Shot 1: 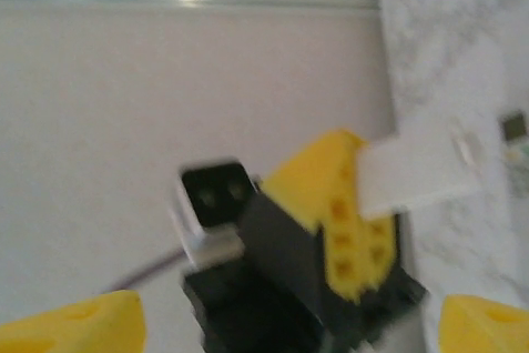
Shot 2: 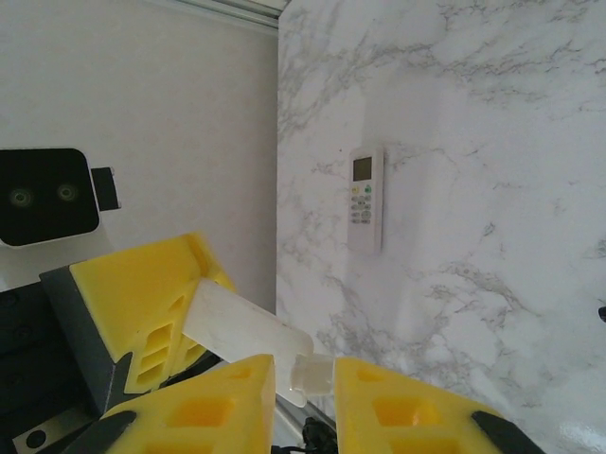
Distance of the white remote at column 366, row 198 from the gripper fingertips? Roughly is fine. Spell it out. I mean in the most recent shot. thirty-seven centimetres
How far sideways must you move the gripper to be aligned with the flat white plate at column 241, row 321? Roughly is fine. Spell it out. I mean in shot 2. left: two centimetres
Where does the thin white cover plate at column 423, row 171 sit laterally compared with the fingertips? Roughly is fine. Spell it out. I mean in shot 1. right: four centimetres
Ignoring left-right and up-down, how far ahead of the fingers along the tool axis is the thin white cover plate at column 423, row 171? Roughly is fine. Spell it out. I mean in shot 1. six centimetres
